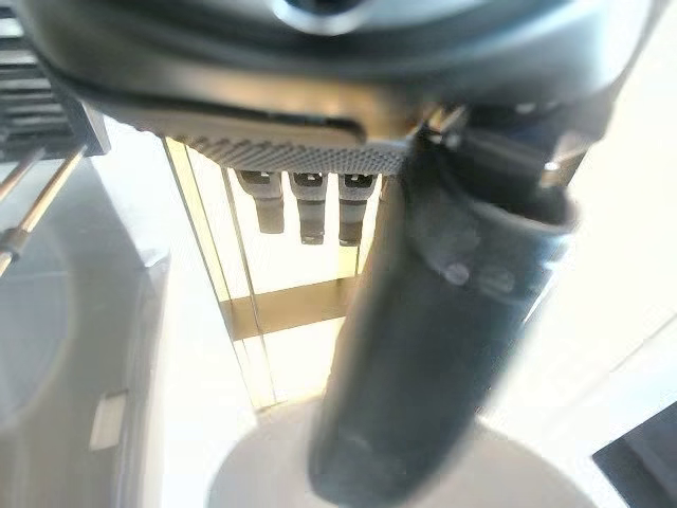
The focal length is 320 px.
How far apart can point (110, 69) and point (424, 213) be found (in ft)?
0.166

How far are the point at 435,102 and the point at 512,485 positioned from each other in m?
0.181

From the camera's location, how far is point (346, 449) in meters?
0.077

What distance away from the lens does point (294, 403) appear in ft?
0.342

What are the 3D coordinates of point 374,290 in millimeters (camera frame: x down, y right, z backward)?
(4, 4, -61)

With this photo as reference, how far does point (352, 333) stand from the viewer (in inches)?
2.63

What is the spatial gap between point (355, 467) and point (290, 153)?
0.076 metres

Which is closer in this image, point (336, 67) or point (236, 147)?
point (336, 67)

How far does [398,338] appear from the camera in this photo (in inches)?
2.37

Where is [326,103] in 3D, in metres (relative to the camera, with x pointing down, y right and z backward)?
(-0.025, -0.004, -0.050)

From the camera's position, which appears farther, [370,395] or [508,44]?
[370,395]

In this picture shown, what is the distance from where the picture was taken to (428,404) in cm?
6.5

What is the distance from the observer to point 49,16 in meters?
0.042

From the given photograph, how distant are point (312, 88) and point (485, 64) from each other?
0.024m

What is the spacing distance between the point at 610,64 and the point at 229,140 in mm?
63

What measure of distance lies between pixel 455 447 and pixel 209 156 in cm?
8.6

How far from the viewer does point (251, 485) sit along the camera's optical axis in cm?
14.2

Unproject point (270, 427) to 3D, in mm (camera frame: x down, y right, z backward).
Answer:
(62, -32, -125)

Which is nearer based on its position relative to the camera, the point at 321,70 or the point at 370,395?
the point at 321,70

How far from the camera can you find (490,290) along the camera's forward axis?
0.174ft

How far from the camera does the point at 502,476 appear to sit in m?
0.155
